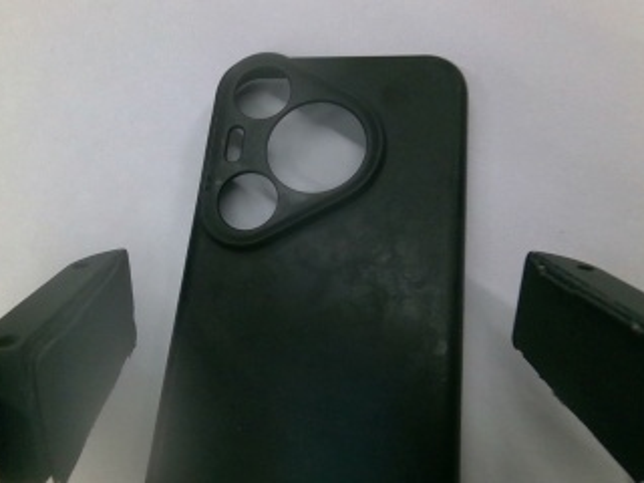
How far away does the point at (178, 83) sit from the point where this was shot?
6.1 in.
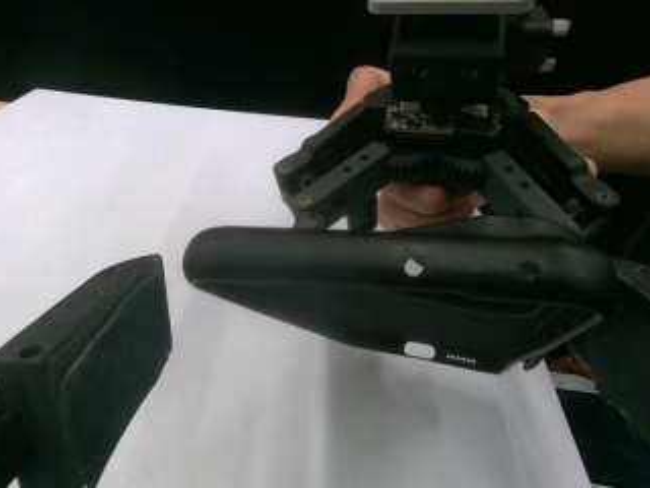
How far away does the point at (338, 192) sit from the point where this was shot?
7.2 in.
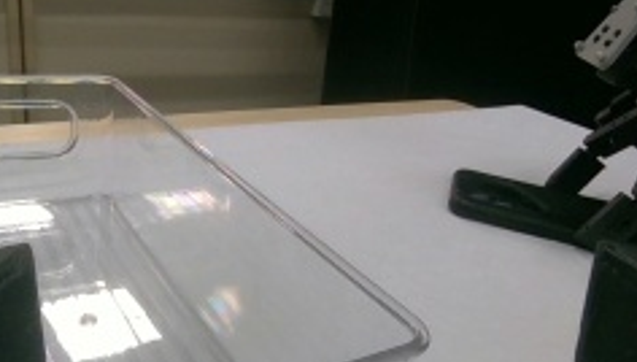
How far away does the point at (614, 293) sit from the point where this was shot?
3.4 in.
